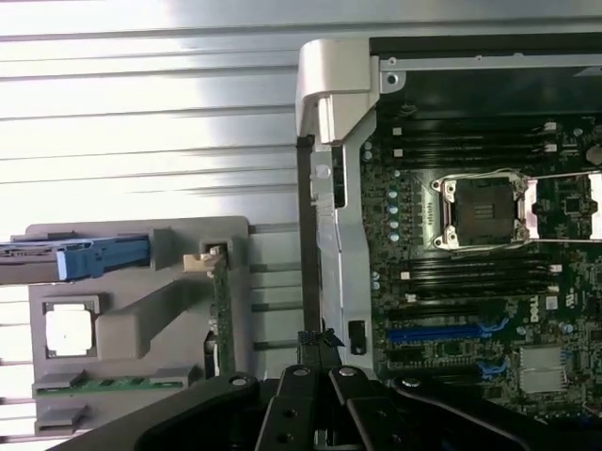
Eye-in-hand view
Q: the depth at the motherboard at column 470, row 311?
a) 8.8 cm b) 4.3 cm c) 36.0 cm d) 17.8 cm
A: c
Q: What is the distance between the camera and the white DELL wordmark at column 535, row 311?
a) 20.2 cm b) 36.6 cm
A: b
Q: I want to know how far pixel column 308, row 71 is from the camera.
a) 6.4 cm b) 11.6 cm c) 20.9 cm
A: c
